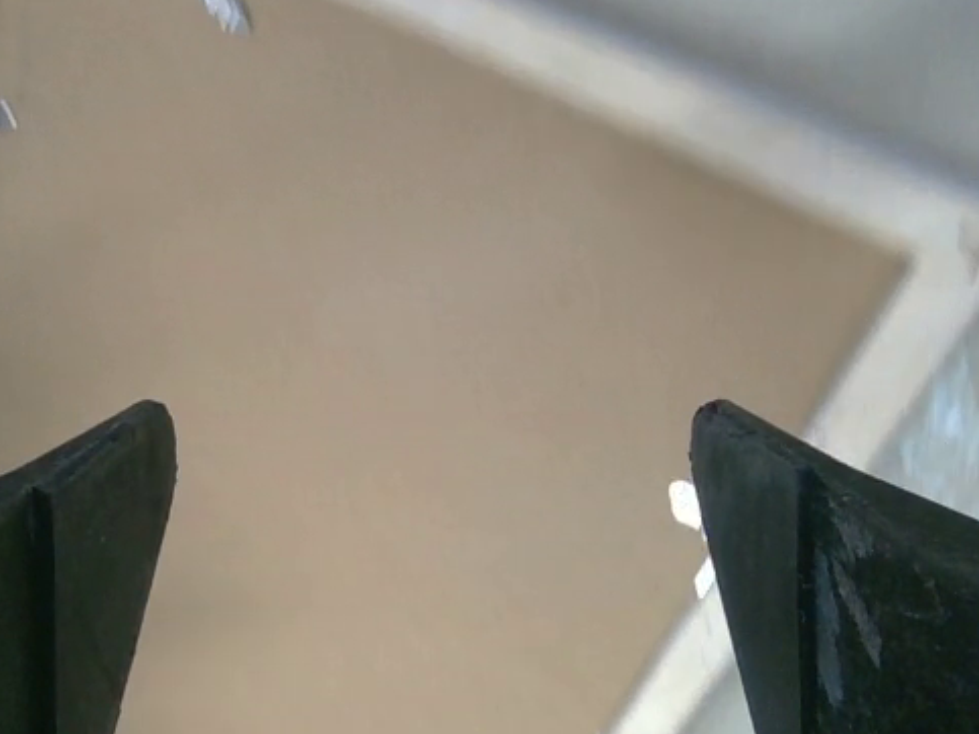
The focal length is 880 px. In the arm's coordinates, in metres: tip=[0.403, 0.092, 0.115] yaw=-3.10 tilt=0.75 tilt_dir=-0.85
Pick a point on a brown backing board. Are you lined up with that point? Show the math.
Brown backing board: at (333, 244)
Spot straight below the gripper: (635, 275)
Offset right in the image ≈ -0.097 m
Offset up in the image ≈ -0.003 m
Image right, in the arm's axes = (cos(yaw), sin(yaw)) = (cos(-3.10), sin(-3.10)) = (-0.999, -0.042)
Image up, in the arm's axes = (-sin(yaw), cos(yaw)) = (0.042, -0.999)
Move = offset right × image right + offset up × image up = -0.097 × (-0.999, -0.042) + (-0.003) × (0.042, -0.999) = (0.097, 0.007) m
Goal = tip + move = (0.403, 0.092) + (0.097, 0.007) = (0.500, 0.099) m
Length of the move = √(0.097² + 0.007²) = 0.097 m
Lined up (within 0.02 m)? 0.097 ≥ 0.02, so no
